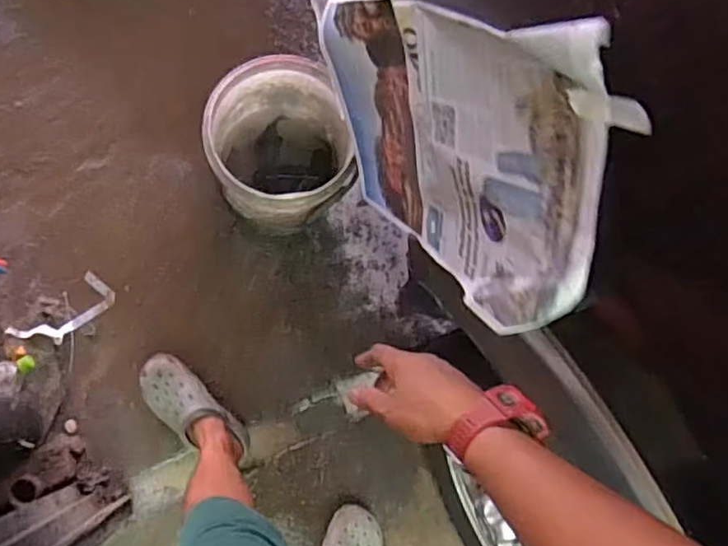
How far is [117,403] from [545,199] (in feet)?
3.614

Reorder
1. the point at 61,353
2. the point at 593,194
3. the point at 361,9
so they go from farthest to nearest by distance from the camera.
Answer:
the point at 61,353
the point at 361,9
the point at 593,194

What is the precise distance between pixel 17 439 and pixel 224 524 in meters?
0.592

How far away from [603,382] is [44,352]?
1104mm

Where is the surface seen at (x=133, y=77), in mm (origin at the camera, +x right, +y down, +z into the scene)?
(-554, -468, 1480)

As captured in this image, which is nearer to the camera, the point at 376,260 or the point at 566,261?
the point at 566,261

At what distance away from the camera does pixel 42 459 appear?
1.204 metres

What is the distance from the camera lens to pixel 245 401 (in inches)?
55.13

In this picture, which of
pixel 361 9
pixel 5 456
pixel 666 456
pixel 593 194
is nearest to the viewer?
pixel 593 194

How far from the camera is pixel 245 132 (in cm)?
136.0

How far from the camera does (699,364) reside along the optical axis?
0.667m

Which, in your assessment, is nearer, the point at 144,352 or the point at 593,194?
the point at 593,194

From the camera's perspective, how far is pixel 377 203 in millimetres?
996

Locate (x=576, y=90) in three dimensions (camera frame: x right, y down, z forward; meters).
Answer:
(0.155, -0.136, 0.511)

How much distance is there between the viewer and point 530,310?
2.008 feet

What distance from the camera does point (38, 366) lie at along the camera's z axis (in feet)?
4.218

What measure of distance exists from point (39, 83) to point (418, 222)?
3.578 feet

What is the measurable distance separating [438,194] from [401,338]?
74.1 centimetres

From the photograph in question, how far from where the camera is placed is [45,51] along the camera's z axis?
1.459 meters

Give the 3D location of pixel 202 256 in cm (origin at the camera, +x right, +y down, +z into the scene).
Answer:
(-37.7, -3.8, 144.1)

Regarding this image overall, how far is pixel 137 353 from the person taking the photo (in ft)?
4.536

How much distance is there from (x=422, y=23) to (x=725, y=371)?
446 millimetres

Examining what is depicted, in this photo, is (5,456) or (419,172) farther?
(5,456)
